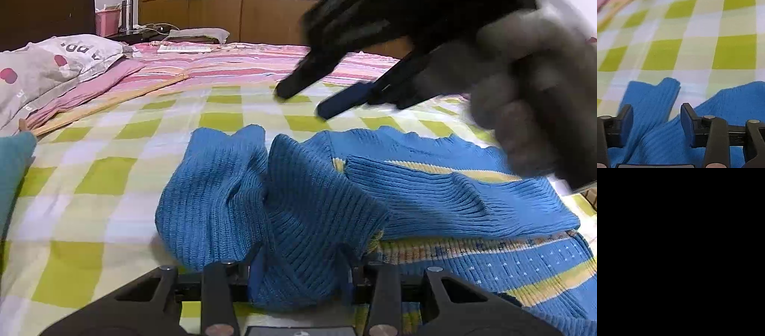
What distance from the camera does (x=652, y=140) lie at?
185mm

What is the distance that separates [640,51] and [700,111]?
6.55 inches

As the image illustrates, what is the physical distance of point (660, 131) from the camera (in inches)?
7.53

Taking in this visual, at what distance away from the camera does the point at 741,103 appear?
200 millimetres

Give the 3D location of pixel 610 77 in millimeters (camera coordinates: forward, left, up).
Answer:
(328, 117, 10)

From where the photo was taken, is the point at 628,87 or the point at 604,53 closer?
the point at 628,87

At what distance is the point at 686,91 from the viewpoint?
252 mm

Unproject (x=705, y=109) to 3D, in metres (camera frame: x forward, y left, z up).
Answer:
(0.216, -0.026, -0.027)

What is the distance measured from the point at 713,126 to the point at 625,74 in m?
0.248

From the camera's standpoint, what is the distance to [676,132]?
19.0cm

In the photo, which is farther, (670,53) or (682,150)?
(670,53)

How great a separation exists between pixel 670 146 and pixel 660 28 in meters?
0.224

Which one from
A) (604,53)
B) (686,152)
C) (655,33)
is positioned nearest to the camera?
(686,152)

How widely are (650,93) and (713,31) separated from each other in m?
0.127

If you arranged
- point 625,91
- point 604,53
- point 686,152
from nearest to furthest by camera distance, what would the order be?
1. point 686,152
2. point 625,91
3. point 604,53

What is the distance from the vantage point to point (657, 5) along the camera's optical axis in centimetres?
40.0

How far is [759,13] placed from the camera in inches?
10.59

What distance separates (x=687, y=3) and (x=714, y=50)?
0.142 m

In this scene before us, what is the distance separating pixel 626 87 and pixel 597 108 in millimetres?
61

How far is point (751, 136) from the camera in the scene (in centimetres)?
8.1

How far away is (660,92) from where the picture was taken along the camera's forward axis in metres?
0.255

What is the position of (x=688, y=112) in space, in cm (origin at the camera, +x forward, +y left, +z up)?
(12.1, -0.4, -1.7)

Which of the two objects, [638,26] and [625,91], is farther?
[638,26]
